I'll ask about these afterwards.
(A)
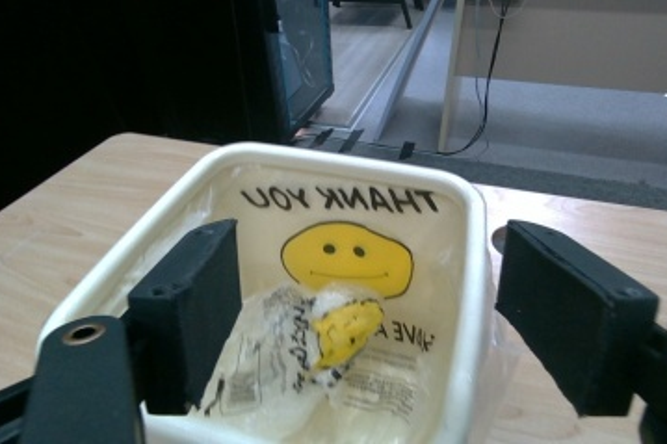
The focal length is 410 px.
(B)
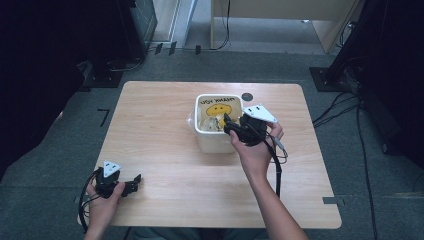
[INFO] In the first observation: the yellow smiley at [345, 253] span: 3 in.
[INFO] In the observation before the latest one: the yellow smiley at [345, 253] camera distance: 10 in.
